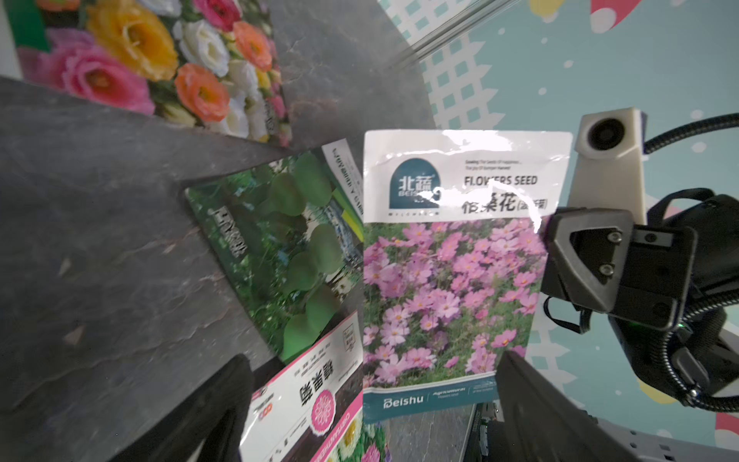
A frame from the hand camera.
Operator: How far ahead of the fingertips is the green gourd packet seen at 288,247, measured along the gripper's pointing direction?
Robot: about 9.5cm
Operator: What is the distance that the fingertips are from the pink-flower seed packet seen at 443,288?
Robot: about 6.3cm
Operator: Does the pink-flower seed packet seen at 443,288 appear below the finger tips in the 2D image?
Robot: no
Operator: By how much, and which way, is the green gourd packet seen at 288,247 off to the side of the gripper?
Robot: left by 6.0cm
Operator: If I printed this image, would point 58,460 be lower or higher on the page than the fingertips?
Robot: lower
